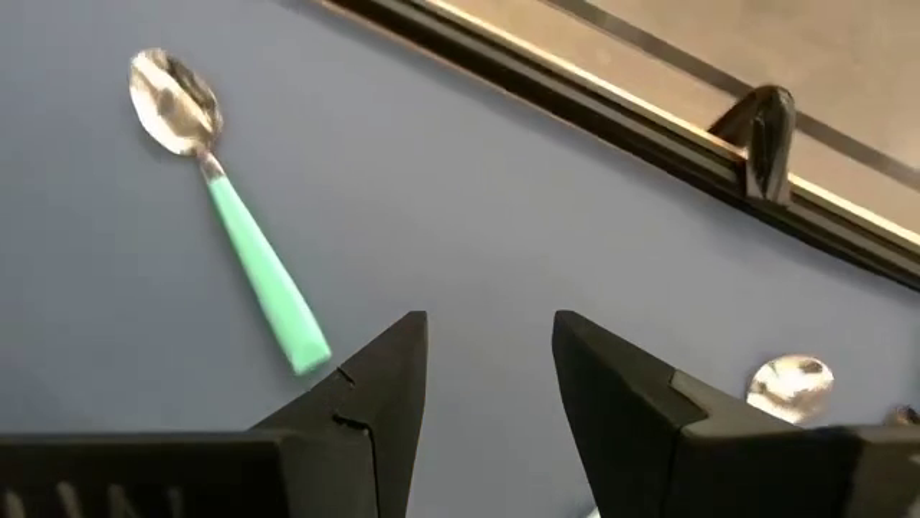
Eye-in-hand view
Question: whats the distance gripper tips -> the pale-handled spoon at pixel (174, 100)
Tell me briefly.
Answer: Estimated at 0.241 m.

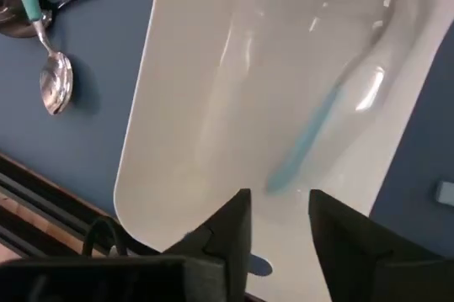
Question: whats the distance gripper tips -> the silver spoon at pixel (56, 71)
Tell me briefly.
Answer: Estimated at 0.253 m.

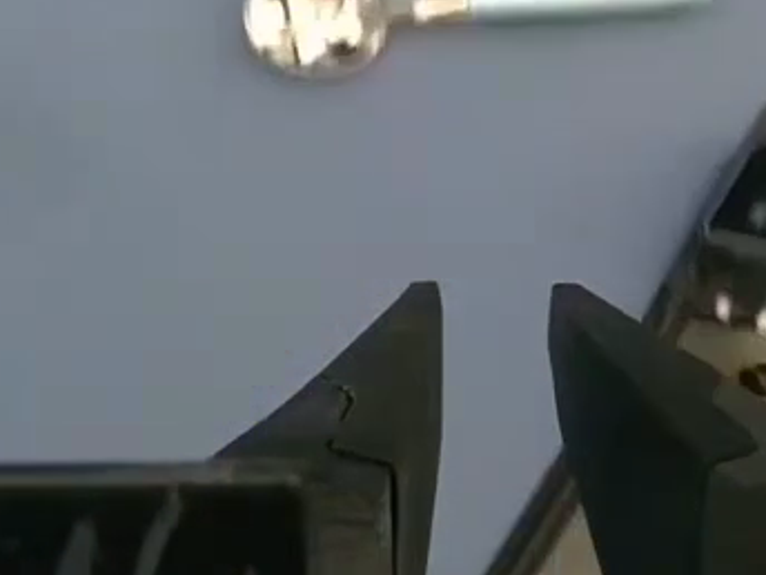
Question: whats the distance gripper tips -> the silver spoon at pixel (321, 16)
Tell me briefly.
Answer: Estimated at 0.134 m.

